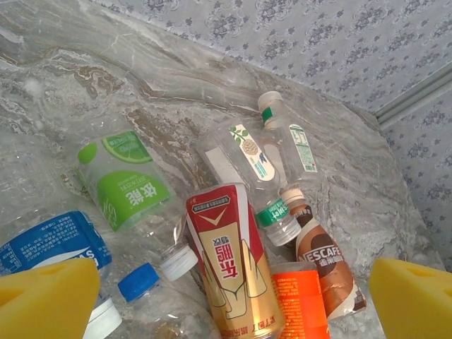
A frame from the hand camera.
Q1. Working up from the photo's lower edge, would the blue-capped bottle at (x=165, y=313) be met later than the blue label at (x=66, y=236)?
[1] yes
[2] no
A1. [2]

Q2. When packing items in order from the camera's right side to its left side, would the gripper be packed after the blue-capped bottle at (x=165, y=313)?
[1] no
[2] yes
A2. [1]

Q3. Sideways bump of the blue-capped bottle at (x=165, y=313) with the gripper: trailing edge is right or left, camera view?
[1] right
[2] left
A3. [1]

